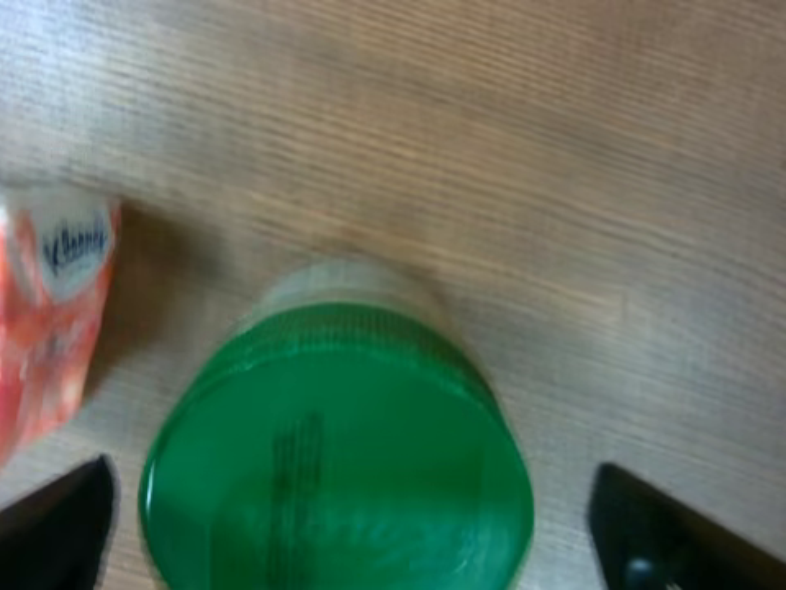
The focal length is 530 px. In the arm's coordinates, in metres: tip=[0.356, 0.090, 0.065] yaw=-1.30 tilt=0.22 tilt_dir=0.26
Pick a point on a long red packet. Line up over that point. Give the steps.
Long red packet: pixel (2, 253)
Spot straight below the gripper: (350, 488)
Error right in the image ≈ -0.073 m
Error up in the image ≈ 0.039 m
Image right, in the arm's axes = (cos(yaw), sin(yaw)) = (cos(-1.30), sin(-1.30)) = (0.267, -0.964)
Image up, in the arm's axes = (-sin(yaw), cos(yaw)) = (0.964, 0.267)
Move = error right × image right + error up × image up = -0.073 × (0.267, -0.964) + 0.039 × (0.964, 0.267) = (0.018, 0.081) m
Goal = tip + move = (0.356, 0.090) + (0.018, 0.081) = (0.374, 0.171) m
Distance to move = √(0.018² + 0.081²) = 0.083 m
Lined up before moving (within 0.02 m)? 0.083 ≥ 0.02, so no
